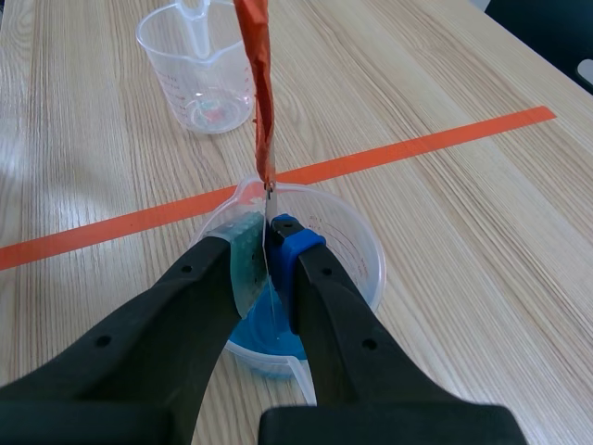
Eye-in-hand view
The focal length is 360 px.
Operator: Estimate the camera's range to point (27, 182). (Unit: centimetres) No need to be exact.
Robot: 31 centimetres.
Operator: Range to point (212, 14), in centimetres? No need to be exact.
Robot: 32 centimetres.
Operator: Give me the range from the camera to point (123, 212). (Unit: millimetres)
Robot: 291 millimetres.
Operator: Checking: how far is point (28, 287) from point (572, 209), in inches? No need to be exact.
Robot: 17 inches.
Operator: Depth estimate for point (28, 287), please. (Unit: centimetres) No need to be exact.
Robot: 25 centimetres.
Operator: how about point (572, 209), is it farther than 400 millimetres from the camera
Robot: No.
